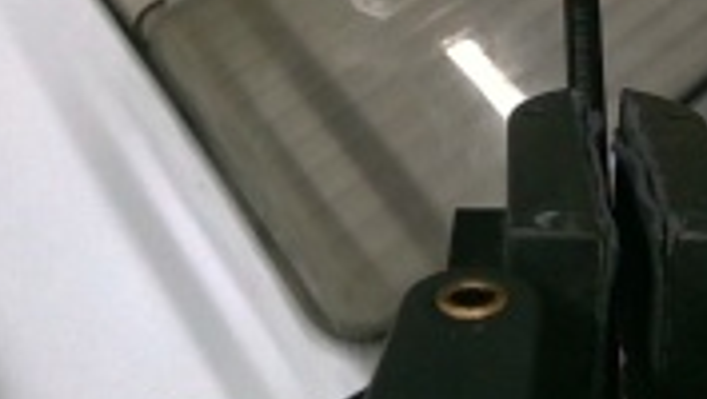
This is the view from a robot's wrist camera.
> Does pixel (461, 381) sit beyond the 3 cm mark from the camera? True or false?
True
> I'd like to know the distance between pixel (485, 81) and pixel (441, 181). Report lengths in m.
0.033 m
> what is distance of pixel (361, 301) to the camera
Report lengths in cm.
Maybe 22.2 cm.
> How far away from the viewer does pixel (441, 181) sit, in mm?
Roughly 231 mm.
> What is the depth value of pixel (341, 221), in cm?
The depth is 23.3 cm.
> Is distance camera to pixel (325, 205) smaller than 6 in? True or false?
False
